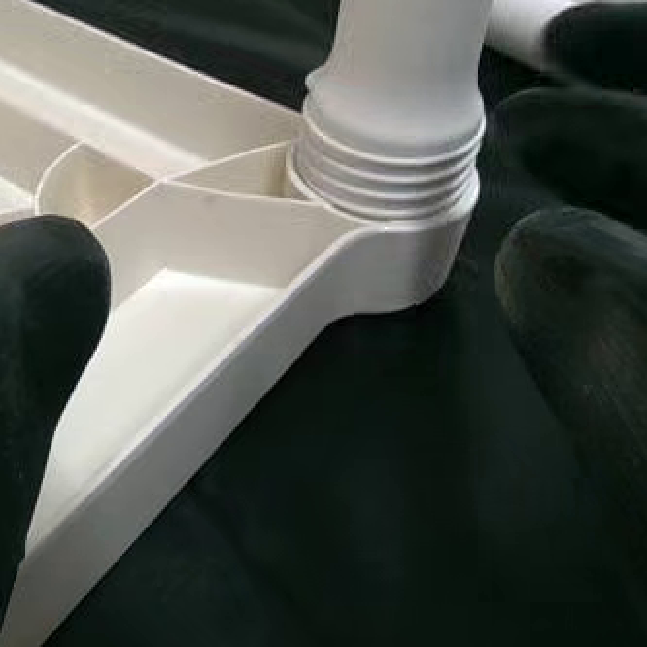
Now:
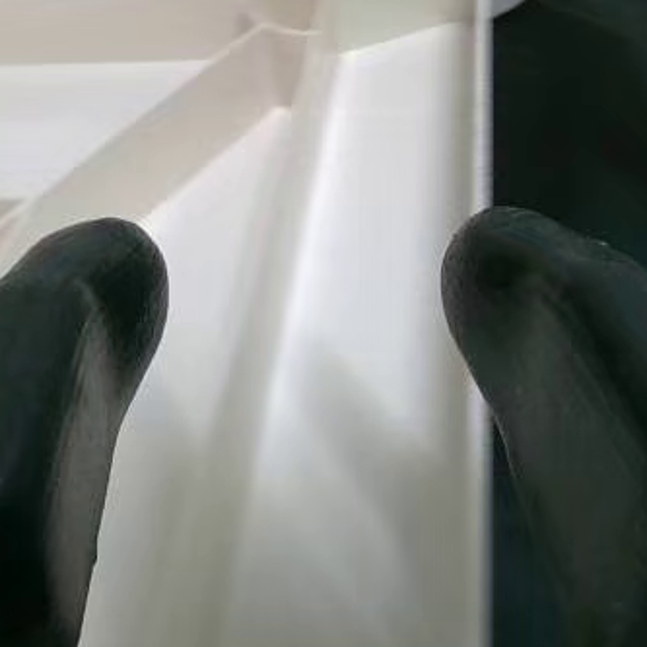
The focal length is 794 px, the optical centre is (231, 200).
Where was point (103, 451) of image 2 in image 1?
on the gripper
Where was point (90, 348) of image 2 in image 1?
on the gripper
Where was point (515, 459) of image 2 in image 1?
on the gripper
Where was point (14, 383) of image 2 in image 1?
on the gripper
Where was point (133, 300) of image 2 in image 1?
on the gripper
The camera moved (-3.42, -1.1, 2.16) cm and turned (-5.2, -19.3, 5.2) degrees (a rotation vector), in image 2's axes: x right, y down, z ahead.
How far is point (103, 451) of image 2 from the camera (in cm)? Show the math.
Match in image 1: it moves with the camera, so can't triangulate
Depth ~ 7.8 cm
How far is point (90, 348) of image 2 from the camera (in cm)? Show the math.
Match in image 1: it moves with the camera, so can't triangulate
Depth ~ 7.3 cm
